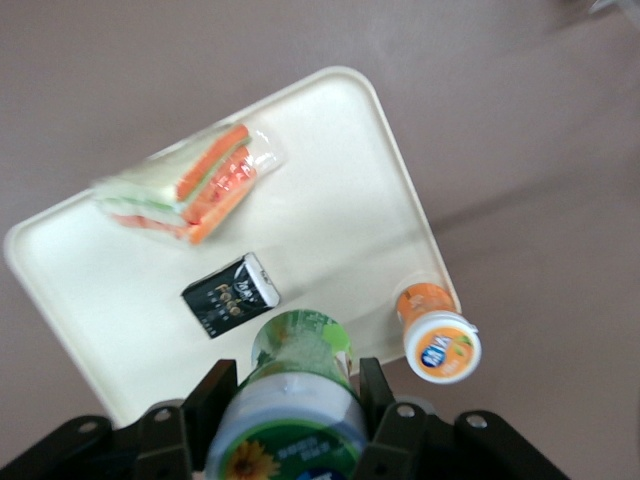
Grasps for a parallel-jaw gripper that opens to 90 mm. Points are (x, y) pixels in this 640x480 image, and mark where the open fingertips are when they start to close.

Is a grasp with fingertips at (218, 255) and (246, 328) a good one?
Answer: Yes

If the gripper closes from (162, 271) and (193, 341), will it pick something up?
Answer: No

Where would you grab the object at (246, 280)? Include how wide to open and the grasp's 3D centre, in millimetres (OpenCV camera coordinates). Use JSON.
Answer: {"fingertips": [[212, 259], [253, 324]], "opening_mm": 76, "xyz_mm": [-88, 50, 373]}

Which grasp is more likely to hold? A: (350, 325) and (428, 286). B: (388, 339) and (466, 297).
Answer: B

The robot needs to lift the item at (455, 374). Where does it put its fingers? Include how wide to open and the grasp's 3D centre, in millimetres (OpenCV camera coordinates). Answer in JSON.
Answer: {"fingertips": [[384, 330], [473, 297]], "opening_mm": 76, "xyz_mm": [85, 60, 315]}

